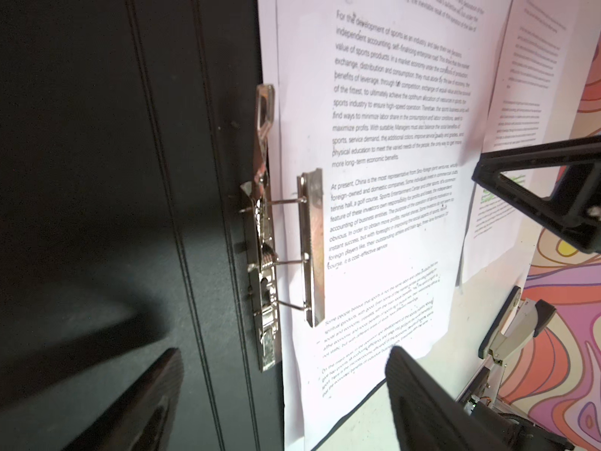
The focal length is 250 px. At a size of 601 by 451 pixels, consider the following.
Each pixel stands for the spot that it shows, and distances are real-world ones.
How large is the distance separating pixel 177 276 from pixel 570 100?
60.2cm

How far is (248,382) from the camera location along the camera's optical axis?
5.41 inches

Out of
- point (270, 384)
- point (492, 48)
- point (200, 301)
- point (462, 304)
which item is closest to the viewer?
point (200, 301)

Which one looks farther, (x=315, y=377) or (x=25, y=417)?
(x=315, y=377)

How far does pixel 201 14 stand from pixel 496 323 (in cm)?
61.8

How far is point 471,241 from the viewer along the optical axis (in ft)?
0.996

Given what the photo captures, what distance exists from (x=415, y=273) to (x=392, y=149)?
11.6cm

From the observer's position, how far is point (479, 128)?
9.45 inches

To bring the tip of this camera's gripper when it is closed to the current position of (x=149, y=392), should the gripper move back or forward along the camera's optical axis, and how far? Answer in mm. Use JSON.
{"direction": "back", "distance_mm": 24}

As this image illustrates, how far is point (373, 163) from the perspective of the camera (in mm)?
157

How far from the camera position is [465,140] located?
0.754ft

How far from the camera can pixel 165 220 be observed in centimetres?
8.9

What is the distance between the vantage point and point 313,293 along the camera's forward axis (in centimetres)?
11.4

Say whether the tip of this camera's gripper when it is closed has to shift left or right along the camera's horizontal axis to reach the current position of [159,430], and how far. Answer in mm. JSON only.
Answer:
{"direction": "left", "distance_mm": 37}

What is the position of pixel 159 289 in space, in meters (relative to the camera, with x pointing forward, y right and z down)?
(0.094, -0.055, 0.023)

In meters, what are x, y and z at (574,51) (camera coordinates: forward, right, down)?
(0.366, 0.363, -0.218)

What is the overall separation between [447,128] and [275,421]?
0.757ft

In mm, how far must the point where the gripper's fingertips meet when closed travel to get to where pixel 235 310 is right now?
36

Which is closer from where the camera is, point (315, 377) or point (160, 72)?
point (160, 72)

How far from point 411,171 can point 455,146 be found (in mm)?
65

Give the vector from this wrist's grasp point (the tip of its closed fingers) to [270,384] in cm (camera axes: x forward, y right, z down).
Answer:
(5.5, -1.0, 3.8)

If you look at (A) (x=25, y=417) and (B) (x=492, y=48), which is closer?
(A) (x=25, y=417)

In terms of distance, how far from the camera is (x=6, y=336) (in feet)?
0.225

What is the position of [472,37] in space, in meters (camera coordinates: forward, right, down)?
(0.194, 0.125, -0.129)

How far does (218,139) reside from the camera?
9.4 cm

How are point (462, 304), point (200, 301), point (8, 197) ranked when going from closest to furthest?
1. point (8, 197)
2. point (200, 301)
3. point (462, 304)

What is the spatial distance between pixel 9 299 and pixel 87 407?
0.048 m
